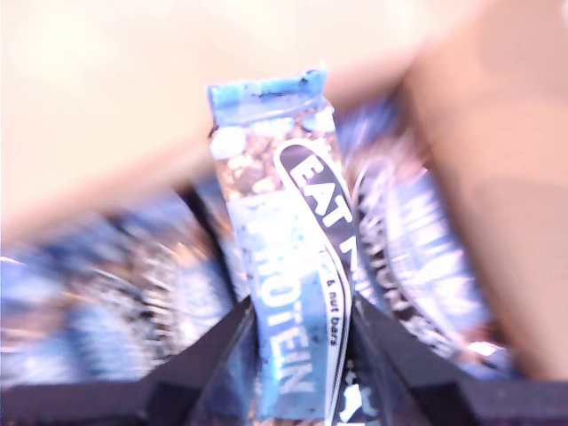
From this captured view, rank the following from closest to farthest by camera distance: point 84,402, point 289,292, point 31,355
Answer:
point 84,402 < point 289,292 < point 31,355

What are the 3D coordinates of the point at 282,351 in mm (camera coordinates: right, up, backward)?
(-2, -39, -116)

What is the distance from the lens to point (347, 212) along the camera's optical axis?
0.118 metres

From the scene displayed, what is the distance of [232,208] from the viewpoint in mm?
117

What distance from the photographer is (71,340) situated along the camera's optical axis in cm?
22.5

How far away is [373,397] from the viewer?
0.097 metres

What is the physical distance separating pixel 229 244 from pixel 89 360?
99 mm

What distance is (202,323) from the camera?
9.06 inches

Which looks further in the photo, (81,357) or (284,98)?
(81,357)

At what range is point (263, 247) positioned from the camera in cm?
11.6

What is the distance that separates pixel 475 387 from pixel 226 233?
0.193m

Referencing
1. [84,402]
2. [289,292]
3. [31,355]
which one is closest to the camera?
[84,402]

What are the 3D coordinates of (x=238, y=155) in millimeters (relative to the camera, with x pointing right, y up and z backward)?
(-15, 18, -117)

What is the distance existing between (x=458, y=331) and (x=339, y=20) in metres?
0.197

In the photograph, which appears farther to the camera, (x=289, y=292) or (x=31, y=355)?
(x=31, y=355)

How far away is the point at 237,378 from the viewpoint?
97 millimetres

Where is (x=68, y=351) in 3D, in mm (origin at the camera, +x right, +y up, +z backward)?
(-122, -74, -223)

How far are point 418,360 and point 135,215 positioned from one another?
0.195 metres

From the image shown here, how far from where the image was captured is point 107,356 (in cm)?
22.5

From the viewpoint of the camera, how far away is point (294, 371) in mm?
117

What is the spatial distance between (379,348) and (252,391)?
0.041m

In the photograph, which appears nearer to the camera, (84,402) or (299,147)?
(84,402)

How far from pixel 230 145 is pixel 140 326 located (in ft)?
0.506
